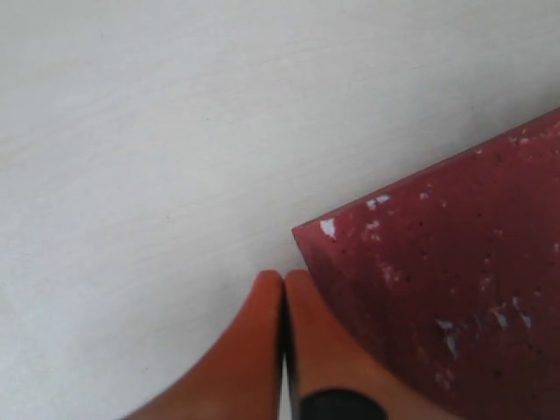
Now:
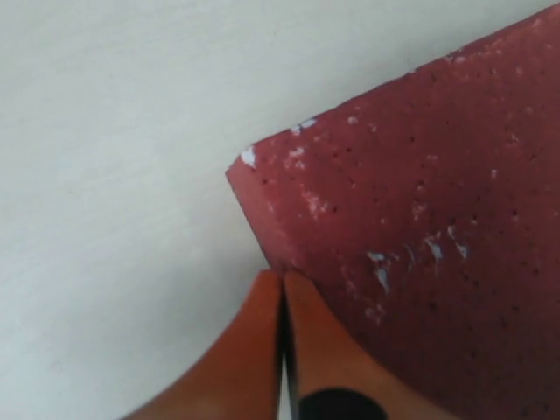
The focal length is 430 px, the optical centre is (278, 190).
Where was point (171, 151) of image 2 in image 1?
[274, 184]
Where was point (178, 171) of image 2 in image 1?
[280, 203]
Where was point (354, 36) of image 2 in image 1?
[443, 88]
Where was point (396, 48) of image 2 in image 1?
[482, 101]
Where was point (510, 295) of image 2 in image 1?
out of view
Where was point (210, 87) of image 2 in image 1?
[311, 130]
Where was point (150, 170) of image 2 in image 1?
[256, 200]
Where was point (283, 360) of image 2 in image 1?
on the gripper
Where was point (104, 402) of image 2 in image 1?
hidden
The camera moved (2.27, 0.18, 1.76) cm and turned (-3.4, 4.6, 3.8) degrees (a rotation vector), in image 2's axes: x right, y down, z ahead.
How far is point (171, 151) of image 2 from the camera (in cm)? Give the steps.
Same point in image 1: (274, 184)
Lens distortion: small
With the camera's turn undone = (274, 184) rotated by (3.4, -4.6, -3.8) degrees = (238, 160)
Parallax in x = 238 - 171 = 67 px
Pixels from centre = 238 - 278 = -40 px
Depth = (focal length * move right - pixels from centre * move ahead) / parallax = (430 * 2.27 - (-40) * 1.76) / 67 = (976.1 - (-70.4)) / 67 = 1046.5 / 67 = 15.6 cm
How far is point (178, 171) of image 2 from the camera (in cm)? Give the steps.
Same point in image 1: (280, 203)
Lens distortion: small
With the camera's turn undone = (280, 203) rotated by (3.4, -4.6, -3.8) degrees = (245, 178)
Parallax in x = 245 - 178 = 67 px
Pixels from centre = 245 - 278 = -33 px
Depth = (focal length * move right - pixels from centre * move ahead) / parallax = (430 * 2.27 - (-33) * 1.76) / 67 = (976.1 - (-58.08)) / 67 = 1034.18 / 67 = 15.4 cm
